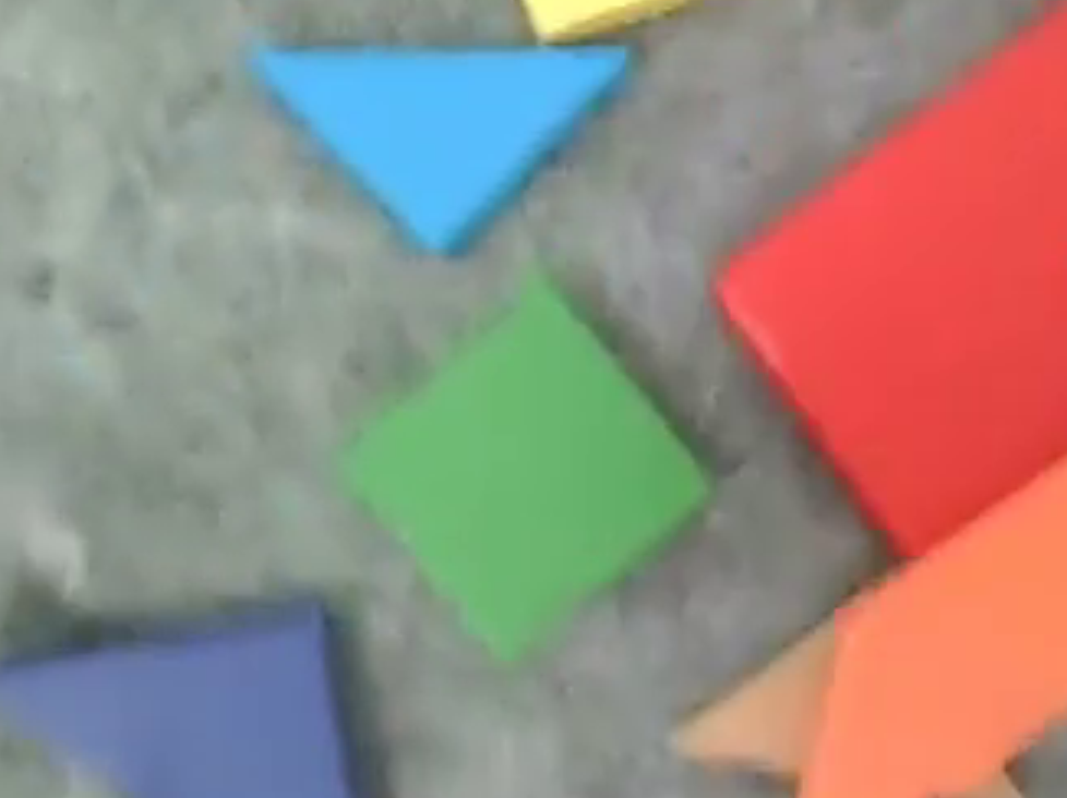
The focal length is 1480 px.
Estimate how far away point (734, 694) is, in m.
0.198
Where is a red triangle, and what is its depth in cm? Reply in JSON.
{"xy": [947, 263], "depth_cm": 19.0}
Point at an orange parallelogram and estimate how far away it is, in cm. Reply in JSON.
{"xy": [980, 636], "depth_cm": 18.6}
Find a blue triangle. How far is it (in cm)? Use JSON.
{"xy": [443, 119], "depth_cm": 18.5}
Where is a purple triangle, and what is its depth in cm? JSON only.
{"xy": [211, 717], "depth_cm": 19.6}
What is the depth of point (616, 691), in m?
0.200
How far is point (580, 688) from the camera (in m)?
0.200
